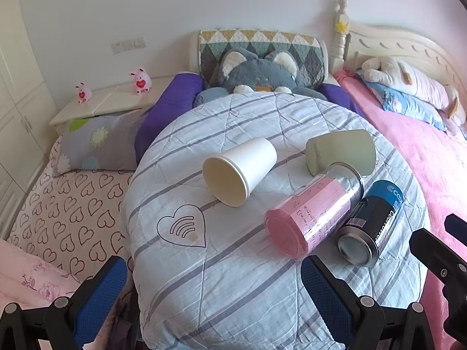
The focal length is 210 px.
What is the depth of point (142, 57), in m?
1.123
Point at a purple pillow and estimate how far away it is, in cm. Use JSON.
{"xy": [176, 101], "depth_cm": 79.4}
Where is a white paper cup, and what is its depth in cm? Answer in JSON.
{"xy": [233, 173], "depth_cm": 24.3}
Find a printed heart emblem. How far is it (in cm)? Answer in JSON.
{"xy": [183, 228], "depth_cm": 26.7}
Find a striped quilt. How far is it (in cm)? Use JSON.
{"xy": [220, 293], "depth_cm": 21.5}
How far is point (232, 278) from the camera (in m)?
0.224
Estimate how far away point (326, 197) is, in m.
0.208
